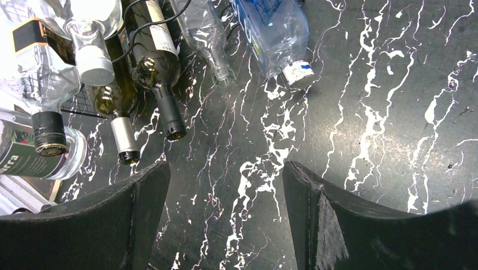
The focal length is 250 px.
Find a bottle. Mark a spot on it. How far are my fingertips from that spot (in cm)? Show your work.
Where the fingertips would meet: at (226, 166), depth ≈ 14.9 cm
Bottle: at (155, 59), depth ≈ 33.9 cm
Forward = object depth - fingertip depth = 33.9 - 14.9 = 19.0 cm
Right of the fingertips ≈ -10.9 cm
Down from the fingertips ≈ -12.7 cm
Straight-line distance = √(forward² + right² + down²) = √(19.0² + (-10.9)² + (-12.7)²) = 25.3 cm
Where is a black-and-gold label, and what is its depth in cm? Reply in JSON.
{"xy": [32, 34], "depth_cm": 28.3}
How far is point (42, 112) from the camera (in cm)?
27.5
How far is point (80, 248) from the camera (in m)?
0.063
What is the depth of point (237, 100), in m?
0.360
